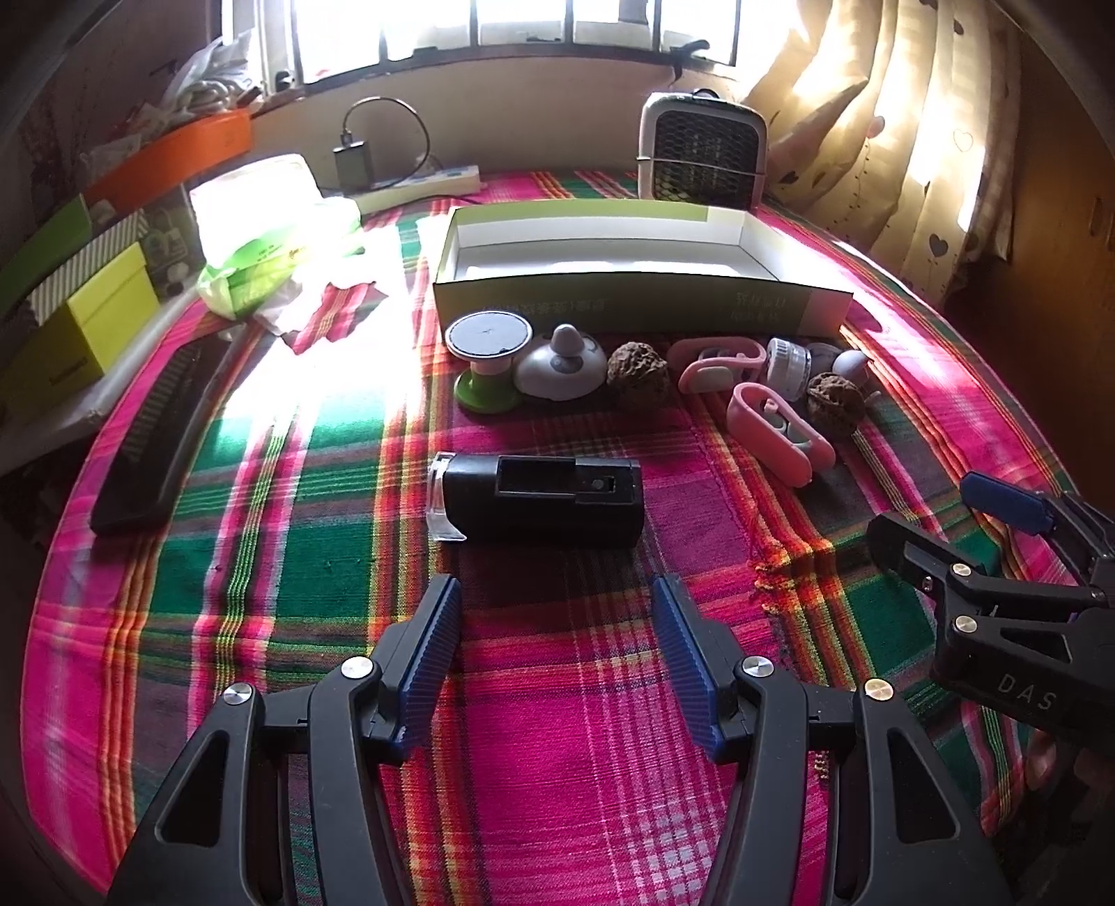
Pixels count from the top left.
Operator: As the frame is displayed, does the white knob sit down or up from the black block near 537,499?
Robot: up
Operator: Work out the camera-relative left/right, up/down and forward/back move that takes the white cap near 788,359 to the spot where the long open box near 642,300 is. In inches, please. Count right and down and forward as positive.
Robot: (-2.5, -1.3, 1.0)
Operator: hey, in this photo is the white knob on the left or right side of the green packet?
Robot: right
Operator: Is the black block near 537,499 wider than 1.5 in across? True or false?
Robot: false
